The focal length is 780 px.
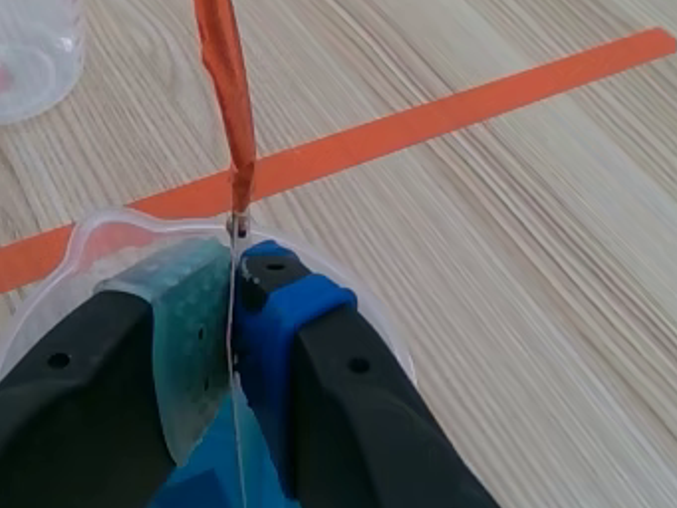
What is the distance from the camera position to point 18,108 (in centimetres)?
31.6

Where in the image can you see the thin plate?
[235, 380]

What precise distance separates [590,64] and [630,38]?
0.117 feet

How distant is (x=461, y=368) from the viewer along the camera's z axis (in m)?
0.281

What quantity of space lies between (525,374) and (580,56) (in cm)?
19.2

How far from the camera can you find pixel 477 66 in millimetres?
383

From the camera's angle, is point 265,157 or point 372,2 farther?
point 372,2

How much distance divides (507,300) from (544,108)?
116 millimetres

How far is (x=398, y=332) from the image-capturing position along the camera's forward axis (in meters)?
0.286

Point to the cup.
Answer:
(147, 239)

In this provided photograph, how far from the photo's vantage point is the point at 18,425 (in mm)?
70

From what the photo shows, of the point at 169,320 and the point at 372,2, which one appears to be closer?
the point at 169,320

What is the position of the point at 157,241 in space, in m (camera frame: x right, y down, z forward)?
(-0.069, -0.005, 0.295)

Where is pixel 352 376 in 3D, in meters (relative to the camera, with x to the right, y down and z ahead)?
(0.001, 0.013, 0.084)

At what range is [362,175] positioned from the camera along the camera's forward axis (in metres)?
0.330

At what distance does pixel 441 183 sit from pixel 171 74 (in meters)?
0.132

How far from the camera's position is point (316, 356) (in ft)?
0.290

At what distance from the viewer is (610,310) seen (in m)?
0.305

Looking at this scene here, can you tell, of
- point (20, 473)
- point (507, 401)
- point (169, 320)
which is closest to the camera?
point (20, 473)
